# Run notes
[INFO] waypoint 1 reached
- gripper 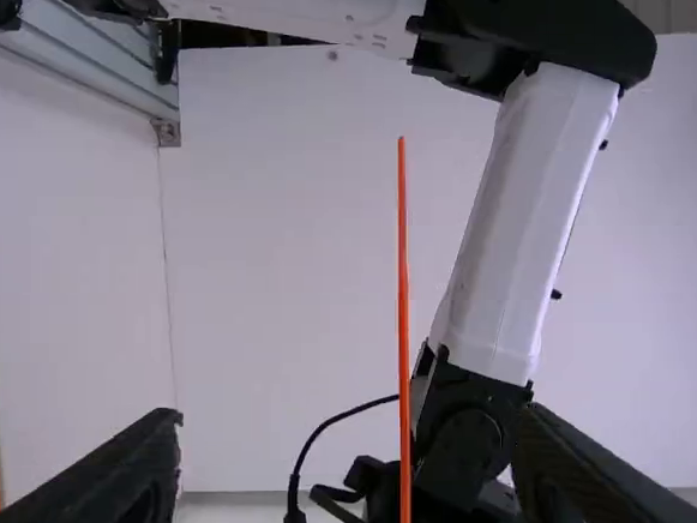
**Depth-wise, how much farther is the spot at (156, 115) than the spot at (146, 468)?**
62.8 cm

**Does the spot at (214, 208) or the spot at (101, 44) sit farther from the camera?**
The spot at (214, 208)

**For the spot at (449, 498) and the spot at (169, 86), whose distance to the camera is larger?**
The spot at (169, 86)

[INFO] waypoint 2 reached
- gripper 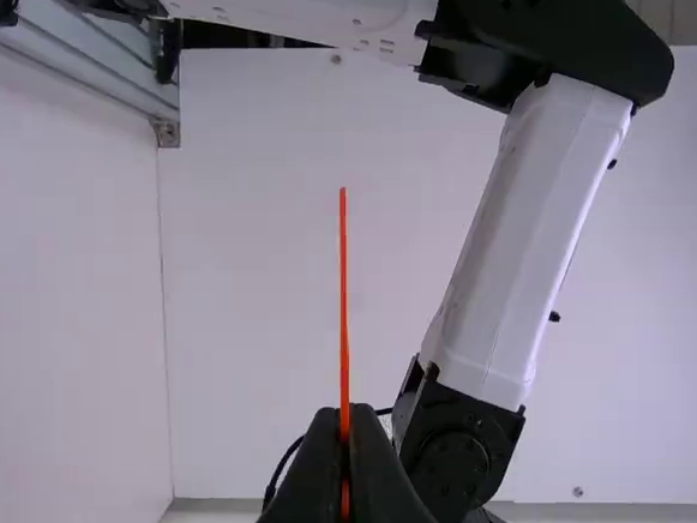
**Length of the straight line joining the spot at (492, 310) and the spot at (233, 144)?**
61.5 cm

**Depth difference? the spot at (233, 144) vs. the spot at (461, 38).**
51.2 cm

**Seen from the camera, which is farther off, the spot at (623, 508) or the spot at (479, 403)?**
The spot at (623, 508)

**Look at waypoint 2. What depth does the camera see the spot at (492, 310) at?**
25.0 cm

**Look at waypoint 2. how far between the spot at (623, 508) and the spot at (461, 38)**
91.8 cm

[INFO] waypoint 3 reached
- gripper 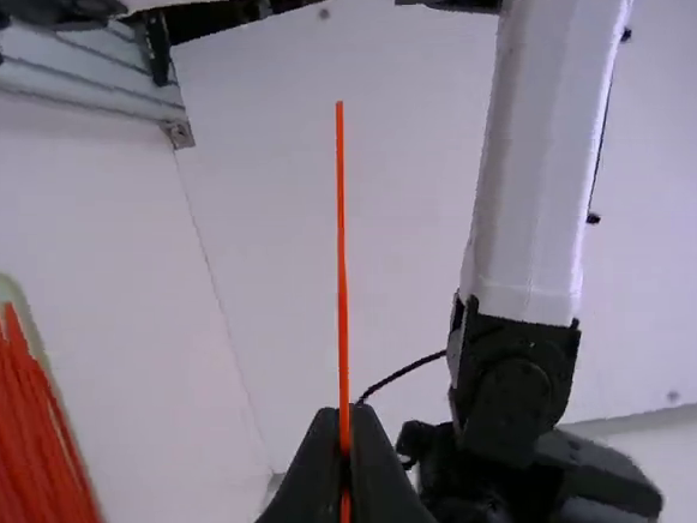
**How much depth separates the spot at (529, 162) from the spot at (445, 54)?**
48.4 cm

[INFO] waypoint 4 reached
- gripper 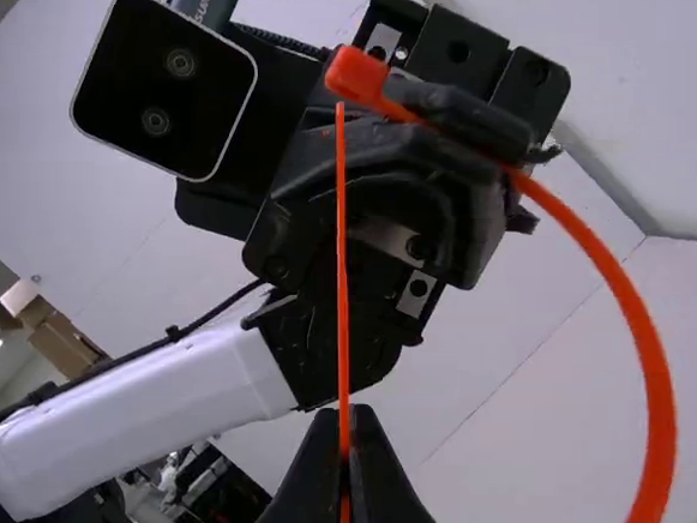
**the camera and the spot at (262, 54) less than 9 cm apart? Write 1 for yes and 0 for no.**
0

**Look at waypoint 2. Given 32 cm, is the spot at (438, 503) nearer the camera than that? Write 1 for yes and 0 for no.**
1

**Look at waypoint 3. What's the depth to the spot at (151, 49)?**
67.2 cm

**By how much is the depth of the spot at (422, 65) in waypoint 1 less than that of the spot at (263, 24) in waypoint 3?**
42.4 cm

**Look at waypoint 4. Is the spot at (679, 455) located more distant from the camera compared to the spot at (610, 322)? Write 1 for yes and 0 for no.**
0

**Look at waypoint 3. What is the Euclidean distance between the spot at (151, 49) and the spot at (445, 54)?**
43.4 cm

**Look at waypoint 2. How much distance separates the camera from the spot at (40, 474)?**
48.0 cm

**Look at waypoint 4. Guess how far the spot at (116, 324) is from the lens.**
77.4 cm

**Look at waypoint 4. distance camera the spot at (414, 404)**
80.4 cm

